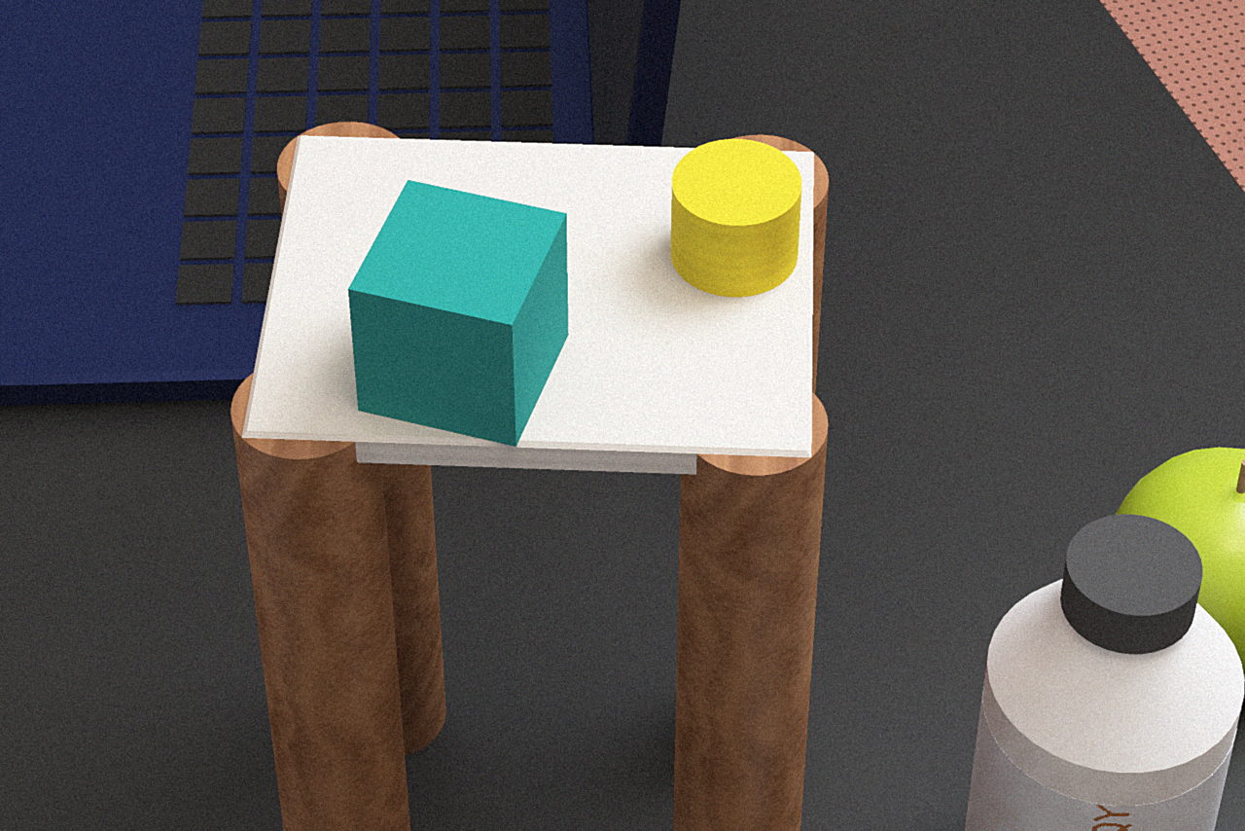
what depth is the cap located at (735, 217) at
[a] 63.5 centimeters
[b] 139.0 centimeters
a

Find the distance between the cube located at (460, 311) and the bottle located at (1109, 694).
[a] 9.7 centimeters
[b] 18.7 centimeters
b

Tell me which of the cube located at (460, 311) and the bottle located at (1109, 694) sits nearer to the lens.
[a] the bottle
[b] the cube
b

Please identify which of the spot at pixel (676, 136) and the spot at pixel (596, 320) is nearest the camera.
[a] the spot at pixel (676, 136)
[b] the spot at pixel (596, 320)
b

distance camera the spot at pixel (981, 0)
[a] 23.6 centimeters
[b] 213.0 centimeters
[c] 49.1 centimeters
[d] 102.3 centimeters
d

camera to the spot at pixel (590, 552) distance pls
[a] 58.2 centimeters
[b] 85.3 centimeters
b

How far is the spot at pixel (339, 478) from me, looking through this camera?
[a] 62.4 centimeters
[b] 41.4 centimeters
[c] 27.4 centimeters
a

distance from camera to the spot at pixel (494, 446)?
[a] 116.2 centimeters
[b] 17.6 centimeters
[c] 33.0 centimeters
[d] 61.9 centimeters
d

